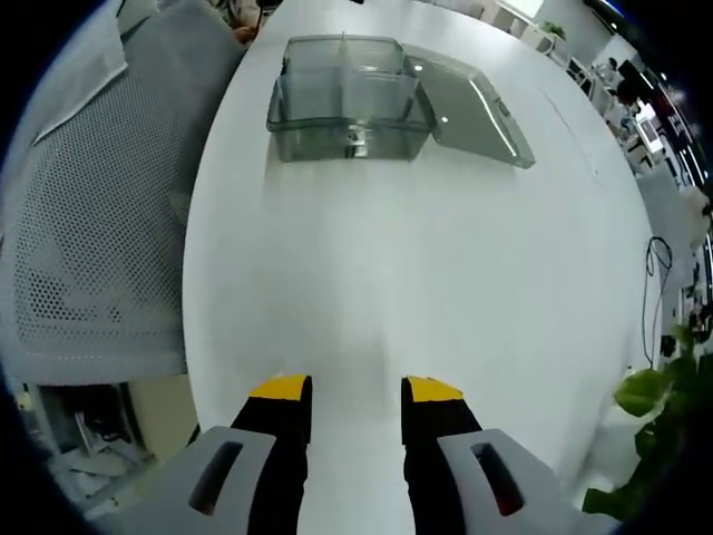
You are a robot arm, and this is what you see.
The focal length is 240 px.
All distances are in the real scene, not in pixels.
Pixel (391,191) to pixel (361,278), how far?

around 2.8 inches

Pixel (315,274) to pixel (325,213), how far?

around 1.7 inches

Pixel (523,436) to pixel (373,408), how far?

around 6.3 inches

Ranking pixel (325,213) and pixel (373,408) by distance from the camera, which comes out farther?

pixel (325,213)

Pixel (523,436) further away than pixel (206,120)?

no

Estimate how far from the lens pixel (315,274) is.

around 6.0 inches

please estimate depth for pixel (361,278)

around 6.1 inches

